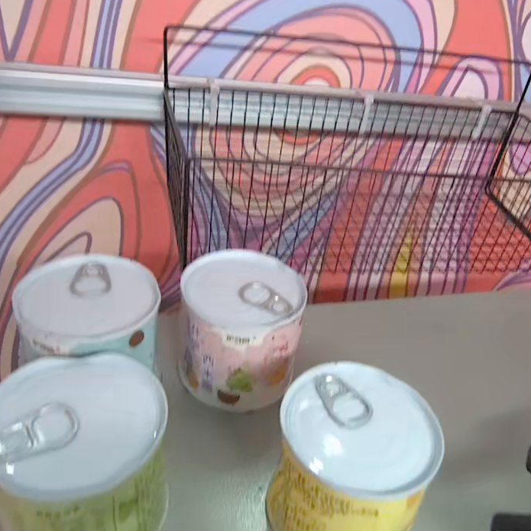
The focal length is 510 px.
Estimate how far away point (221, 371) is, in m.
0.294
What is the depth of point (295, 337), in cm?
30.1
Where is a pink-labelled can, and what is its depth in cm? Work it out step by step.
Pixel: (246, 293)
Edges: (241, 411), (244, 251)
Size in the image = √((244 - 241)² + (411 - 251)²) = 160 px
Actual size ≈ 9.5 cm
Depth = focal length × actual size / size in the image = 510 × 9.5 / 160 = 30.3 cm
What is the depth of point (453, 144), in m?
0.597
